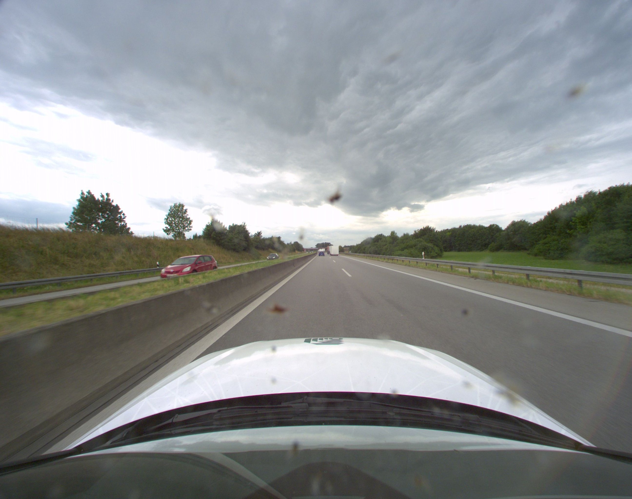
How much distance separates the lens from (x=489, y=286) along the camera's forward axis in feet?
30.2

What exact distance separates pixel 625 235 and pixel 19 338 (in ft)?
187

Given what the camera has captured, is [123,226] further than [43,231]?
Yes

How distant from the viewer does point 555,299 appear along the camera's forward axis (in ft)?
22.2

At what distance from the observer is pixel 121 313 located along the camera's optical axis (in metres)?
3.07

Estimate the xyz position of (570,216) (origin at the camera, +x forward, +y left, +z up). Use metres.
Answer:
(51.95, -55.01, 6.84)

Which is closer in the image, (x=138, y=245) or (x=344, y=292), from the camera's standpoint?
(x=344, y=292)

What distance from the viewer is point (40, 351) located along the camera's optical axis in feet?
7.21

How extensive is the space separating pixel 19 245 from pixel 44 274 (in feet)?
12.0

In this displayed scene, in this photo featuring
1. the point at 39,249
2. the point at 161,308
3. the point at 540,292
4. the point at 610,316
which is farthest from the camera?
the point at 39,249

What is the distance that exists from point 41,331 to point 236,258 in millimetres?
52906

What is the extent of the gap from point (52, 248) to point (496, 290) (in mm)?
31217

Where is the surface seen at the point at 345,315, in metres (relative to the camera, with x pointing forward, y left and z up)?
(5.45, -0.59, -1.54)

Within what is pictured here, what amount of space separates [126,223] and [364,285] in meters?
36.8

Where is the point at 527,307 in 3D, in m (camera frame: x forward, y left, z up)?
(5.86, -5.14, -1.46)

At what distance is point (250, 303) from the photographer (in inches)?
268

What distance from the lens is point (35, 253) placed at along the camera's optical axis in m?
18.4

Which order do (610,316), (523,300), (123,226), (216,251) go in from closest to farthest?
(610,316) < (523,300) < (123,226) < (216,251)

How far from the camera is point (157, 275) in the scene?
71.9 feet

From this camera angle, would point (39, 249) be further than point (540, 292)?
Yes

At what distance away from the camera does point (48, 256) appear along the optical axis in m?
18.4

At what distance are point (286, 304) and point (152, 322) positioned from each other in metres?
3.48

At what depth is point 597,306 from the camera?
230 inches
